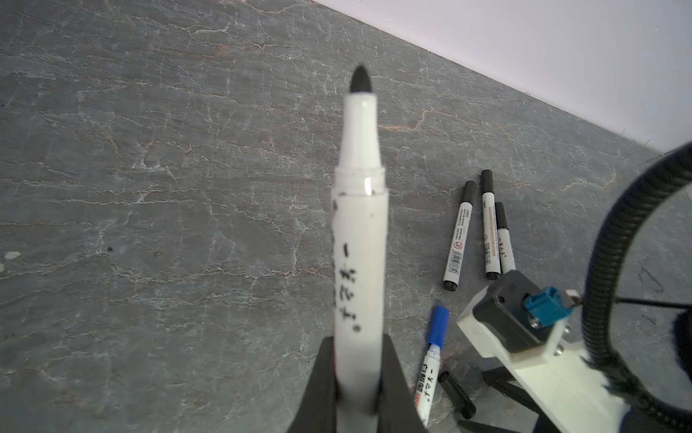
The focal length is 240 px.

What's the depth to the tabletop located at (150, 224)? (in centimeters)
20.1 centimetres
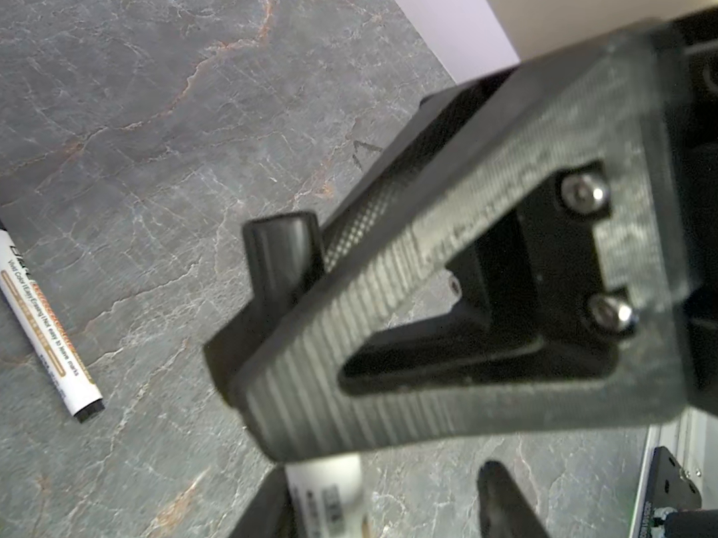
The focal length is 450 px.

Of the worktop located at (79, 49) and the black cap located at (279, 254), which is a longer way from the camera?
the worktop
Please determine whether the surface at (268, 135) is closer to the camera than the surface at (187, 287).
no
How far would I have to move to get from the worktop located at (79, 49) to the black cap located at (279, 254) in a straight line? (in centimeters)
33.6 centimetres
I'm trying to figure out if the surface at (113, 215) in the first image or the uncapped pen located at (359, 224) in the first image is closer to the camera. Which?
the uncapped pen located at (359, 224) in the first image
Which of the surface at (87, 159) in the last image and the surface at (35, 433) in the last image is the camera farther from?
the surface at (87, 159) in the last image
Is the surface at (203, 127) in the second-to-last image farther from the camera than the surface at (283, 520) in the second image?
yes
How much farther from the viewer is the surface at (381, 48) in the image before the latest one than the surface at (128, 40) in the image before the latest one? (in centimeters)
11.8 centimetres
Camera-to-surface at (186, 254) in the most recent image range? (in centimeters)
30.1 centimetres
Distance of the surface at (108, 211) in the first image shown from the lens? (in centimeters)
19.6 centimetres
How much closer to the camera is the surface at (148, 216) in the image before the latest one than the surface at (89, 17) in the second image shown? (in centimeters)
12.8 centimetres
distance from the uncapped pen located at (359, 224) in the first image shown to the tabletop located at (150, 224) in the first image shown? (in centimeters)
22.3 centimetres
